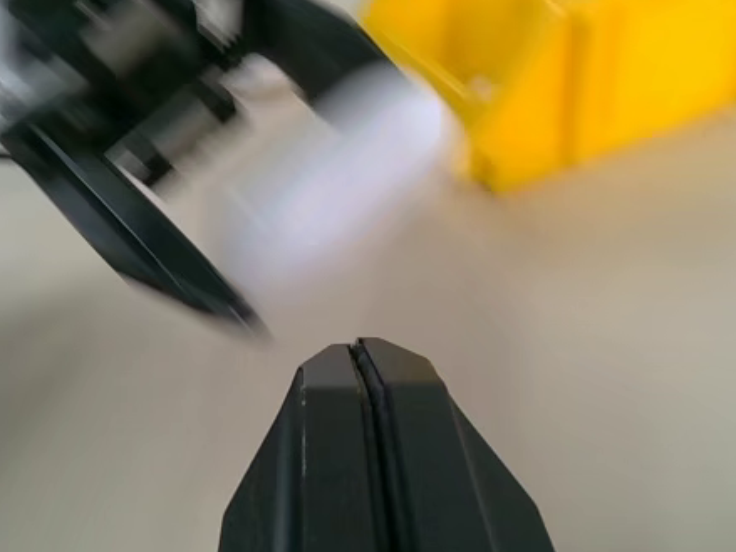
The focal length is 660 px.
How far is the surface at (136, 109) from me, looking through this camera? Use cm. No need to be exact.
Roughly 19 centimeters
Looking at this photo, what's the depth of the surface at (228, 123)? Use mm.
Roughly 215 millimeters
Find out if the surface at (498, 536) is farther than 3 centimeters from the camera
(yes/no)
Yes
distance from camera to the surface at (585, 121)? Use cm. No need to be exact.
Roughly 29 centimeters
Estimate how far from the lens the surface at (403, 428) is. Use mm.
Roughly 68 millimeters
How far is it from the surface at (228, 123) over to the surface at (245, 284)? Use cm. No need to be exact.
Roughly 9 centimeters
